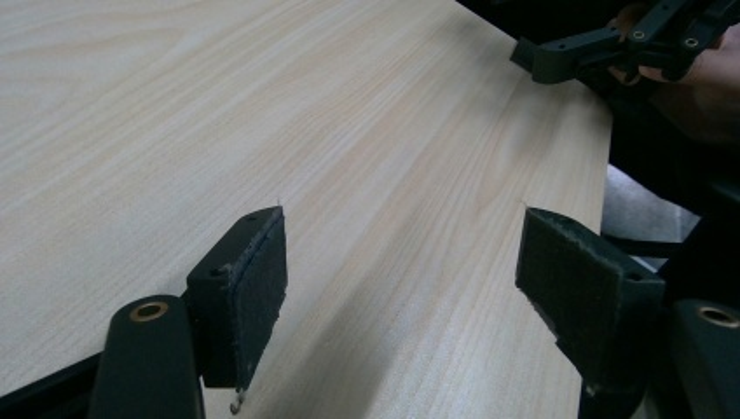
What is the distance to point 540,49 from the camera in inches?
7.73

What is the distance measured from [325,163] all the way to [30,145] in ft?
0.346

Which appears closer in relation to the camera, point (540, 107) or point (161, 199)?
point (161, 199)

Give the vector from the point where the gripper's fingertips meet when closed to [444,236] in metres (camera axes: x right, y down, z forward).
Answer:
(0.023, 0.004, 0.054)

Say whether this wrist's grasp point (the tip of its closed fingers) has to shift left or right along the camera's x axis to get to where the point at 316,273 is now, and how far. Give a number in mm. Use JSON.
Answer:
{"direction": "left", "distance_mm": 29}

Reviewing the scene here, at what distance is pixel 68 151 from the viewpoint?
5.28 inches

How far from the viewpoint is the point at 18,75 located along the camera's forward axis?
0.144 meters

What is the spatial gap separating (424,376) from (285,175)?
0.310 feet

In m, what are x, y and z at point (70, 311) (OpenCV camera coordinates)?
(-0.086, 0.029, 0.108)

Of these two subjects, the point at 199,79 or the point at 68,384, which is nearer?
the point at 68,384

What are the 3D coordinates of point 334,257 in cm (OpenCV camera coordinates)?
(-1.4, 1.8, 14.5)

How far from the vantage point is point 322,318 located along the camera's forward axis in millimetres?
130

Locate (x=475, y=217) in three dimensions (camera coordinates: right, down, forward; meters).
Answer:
(0.050, 0.004, 0.181)

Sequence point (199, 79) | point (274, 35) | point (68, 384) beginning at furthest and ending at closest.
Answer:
point (274, 35)
point (199, 79)
point (68, 384)

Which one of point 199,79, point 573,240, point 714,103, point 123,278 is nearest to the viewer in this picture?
point 573,240

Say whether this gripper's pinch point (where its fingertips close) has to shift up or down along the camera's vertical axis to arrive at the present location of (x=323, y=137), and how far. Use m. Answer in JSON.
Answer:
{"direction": "up", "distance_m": 0.041}

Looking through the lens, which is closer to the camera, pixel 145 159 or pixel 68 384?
pixel 68 384

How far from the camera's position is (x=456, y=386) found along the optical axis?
5.20 inches

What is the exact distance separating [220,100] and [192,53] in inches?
1.32

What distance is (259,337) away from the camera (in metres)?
0.079

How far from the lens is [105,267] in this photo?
117 mm

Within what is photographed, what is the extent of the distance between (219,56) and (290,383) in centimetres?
15.4

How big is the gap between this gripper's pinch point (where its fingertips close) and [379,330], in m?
0.042

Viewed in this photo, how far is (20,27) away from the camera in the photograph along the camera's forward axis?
0.158m

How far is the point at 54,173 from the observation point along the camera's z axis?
0.128 meters

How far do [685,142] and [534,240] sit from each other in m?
0.278

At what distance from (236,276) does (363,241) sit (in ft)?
0.283
